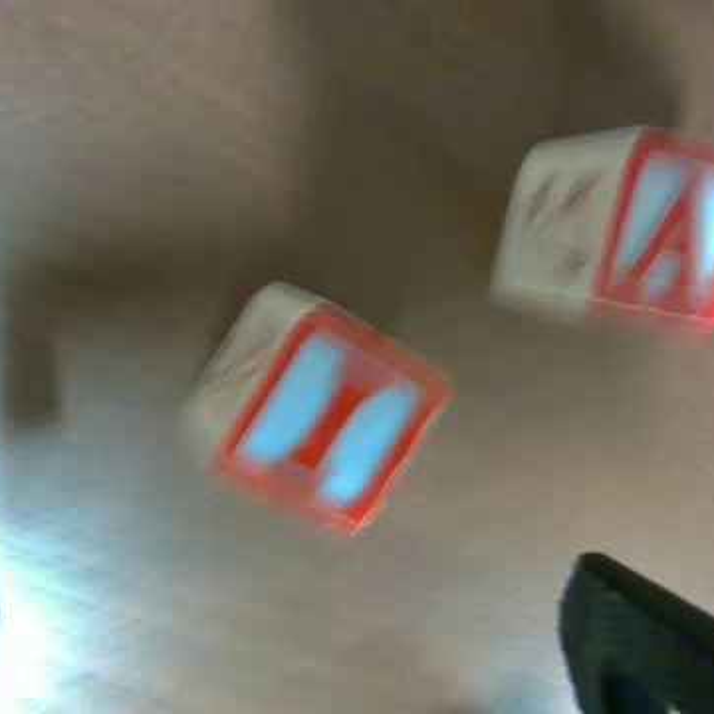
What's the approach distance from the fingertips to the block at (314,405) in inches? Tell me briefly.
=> About 0.7 in.
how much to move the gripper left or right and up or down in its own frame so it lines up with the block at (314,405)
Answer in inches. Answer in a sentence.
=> Go 0.3 in to the right and 0.8 in up.
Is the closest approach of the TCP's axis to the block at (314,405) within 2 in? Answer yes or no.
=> Yes.
